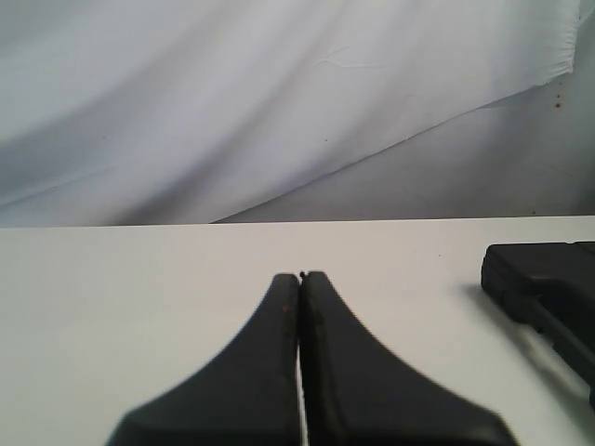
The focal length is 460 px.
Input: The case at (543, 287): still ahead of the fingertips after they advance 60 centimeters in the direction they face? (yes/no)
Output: No
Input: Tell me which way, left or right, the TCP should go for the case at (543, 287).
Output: For the case at (543, 287), it's right.
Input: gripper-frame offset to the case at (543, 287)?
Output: You'd move 24.8 centimeters right, 17.3 centimeters down and 30.7 centimeters forward.
